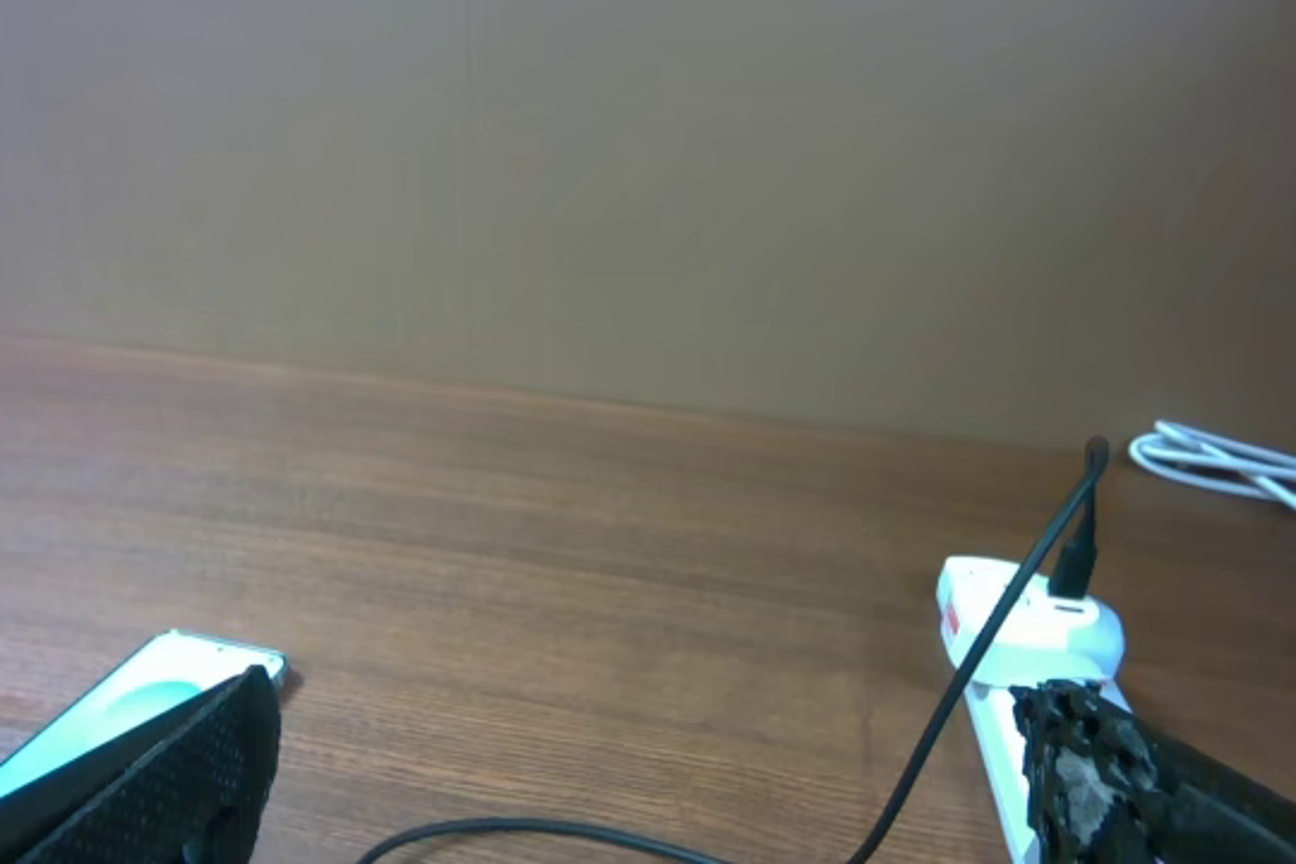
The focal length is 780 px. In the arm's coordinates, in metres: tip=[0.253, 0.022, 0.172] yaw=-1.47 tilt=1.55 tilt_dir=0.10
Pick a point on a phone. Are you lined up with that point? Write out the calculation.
Phone: pixel (186, 663)
Going straight down, the gripper lands: below the picture
Error right in the picture ≈ -0.193 m
Error up in the picture ≈ 0.189 m
Picture right, in the arm's axes = (cos(yaw), sin(yaw)) = (cos(-1.47), sin(-1.47)) = (0.101, -0.995)
Picture up, in the arm's axes = (-sin(yaw), cos(yaw)) = (0.995, 0.101)
Move = error right * picture right + error up * picture up = -0.193 * (0.101, -0.995) + 0.189 * (0.995, 0.101) = (0.169, 0.211) m
Target = tip + move = (0.253, 0.022) + (0.169, 0.211) = (0.422, 0.233) m
Distance to move = sqrt(0.169^2 + 0.211^2) = 0.270 m
Lined up (within 0.02 m)? 0.270 >= 0.02, so no
